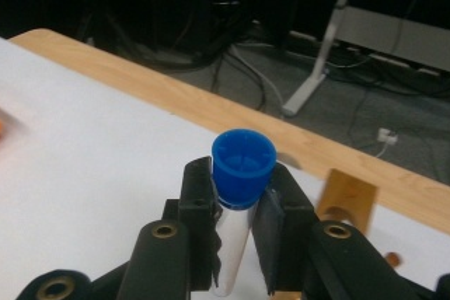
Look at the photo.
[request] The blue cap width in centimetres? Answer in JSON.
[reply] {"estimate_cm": 1.5}
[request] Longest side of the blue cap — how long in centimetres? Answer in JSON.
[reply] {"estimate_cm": 2.2}
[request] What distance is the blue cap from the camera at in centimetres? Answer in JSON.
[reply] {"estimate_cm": 8.5}
